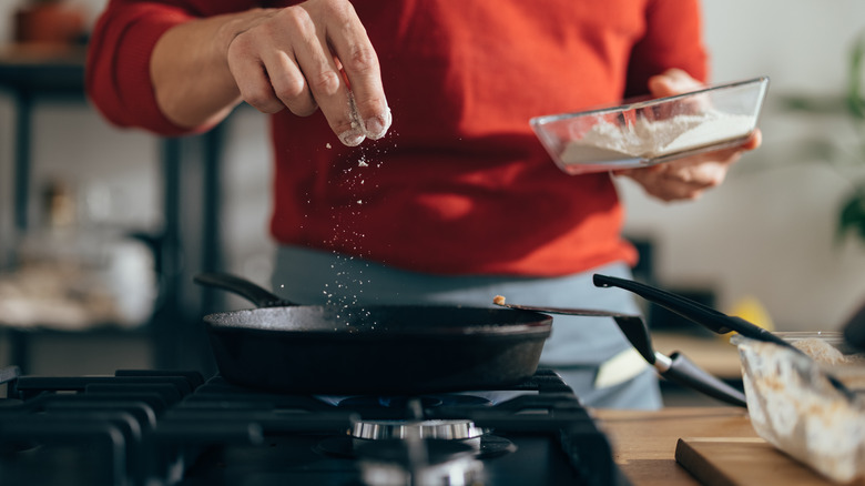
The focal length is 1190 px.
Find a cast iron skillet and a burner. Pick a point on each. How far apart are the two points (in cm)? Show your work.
Cast iron skillet: pixel (370, 346), depth ≈ 79.1 cm
Burner: pixel (475, 445), depth ≈ 80.3 cm
Gap across the image ≈ 9.7 cm
Depth gap = 80.3 - 79.1 = 1.2 cm
Total distance = √(gap across the image² + depth gap²) = √(9.7² + 1.2²) = 9.8 cm
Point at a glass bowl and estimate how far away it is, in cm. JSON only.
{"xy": [653, 128], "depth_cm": 104.8}
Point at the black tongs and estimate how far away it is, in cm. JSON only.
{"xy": [704, 316], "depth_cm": 86.8}
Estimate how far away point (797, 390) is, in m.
0.767
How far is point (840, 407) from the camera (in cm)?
72.9
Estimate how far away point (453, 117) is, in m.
1.136
